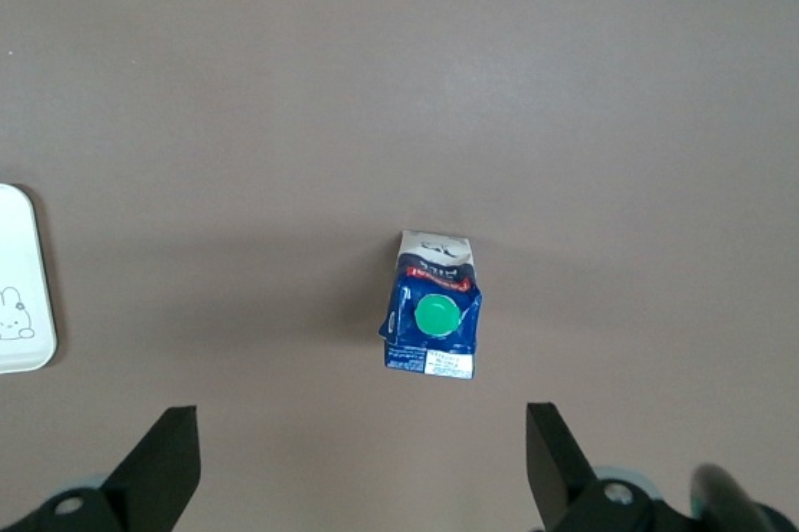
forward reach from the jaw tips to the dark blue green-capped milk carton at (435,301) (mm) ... 266
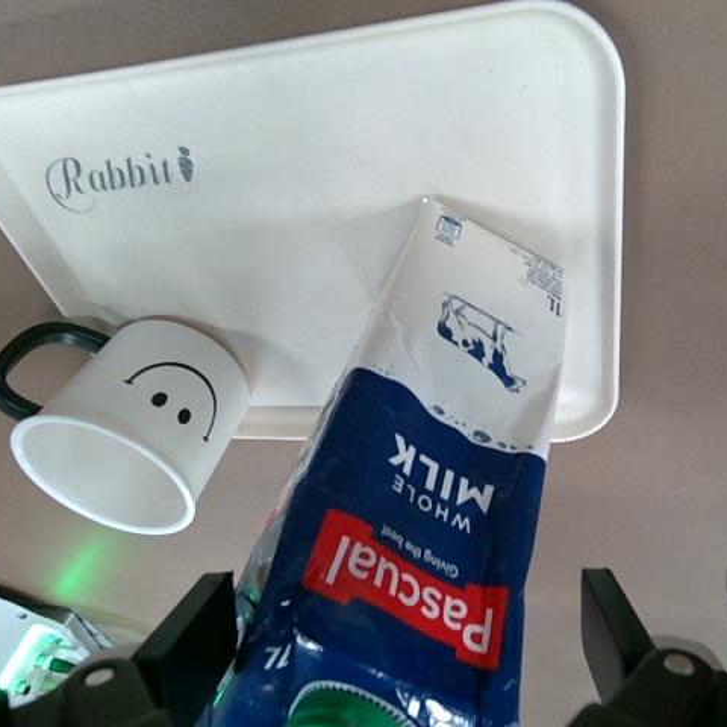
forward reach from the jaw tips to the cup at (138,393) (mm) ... 135
